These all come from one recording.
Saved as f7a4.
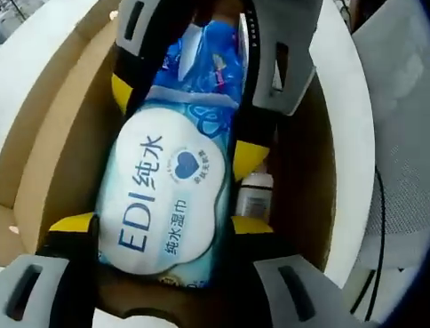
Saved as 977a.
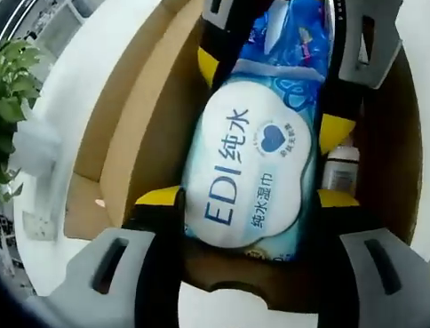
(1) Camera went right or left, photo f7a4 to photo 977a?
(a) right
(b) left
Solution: b
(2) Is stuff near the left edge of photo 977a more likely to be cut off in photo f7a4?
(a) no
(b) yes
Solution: b
